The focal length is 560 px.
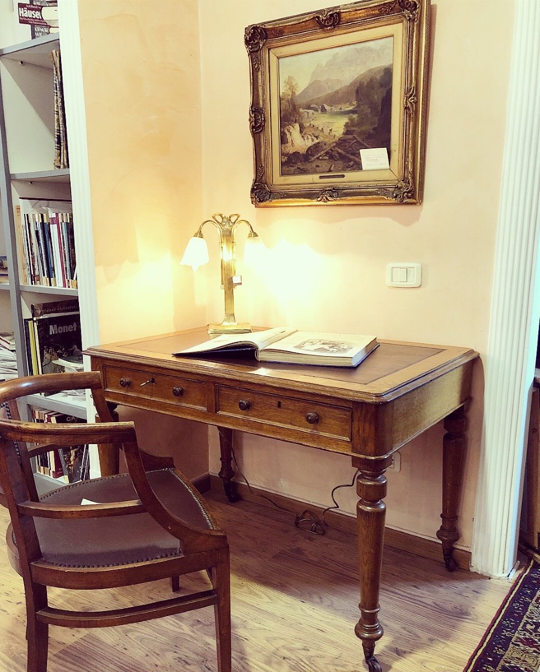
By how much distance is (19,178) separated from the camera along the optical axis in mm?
2266

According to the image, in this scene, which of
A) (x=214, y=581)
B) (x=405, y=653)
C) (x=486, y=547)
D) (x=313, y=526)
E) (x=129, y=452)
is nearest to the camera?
(x=129, y=452)

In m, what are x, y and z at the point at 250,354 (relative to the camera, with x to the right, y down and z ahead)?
(-0.06, 0.06, 1.75)

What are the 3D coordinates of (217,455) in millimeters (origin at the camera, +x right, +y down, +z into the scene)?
(-242, 554, 2582)

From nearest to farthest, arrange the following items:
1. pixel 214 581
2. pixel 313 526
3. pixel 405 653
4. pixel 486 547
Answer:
pixel 214 581 → pixel 405 653 → pixel 486 547 → pixel 313 526

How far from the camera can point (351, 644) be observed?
1605 mm

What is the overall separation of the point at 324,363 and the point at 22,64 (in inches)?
70.8

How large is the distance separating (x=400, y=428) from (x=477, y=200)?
0.81 metres

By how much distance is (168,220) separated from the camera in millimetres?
2270

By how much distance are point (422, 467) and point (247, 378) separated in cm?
85

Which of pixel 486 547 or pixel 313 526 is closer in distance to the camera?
pixel 486 547

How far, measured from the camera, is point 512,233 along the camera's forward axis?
1.70m

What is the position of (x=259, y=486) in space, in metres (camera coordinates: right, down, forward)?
(-0.05, 0.67, 2.47)

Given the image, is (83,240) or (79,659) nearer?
(79,659)

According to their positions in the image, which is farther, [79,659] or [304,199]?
[304,199]

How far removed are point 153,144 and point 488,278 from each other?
135 centimetres

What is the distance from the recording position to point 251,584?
189cm

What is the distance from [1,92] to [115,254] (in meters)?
0.85

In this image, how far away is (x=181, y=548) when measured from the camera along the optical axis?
50.0 inches

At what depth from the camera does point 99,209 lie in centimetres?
201

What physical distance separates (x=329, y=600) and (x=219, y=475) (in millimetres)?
849

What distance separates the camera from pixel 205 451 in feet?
8.54

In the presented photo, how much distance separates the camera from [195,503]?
4.85 ft
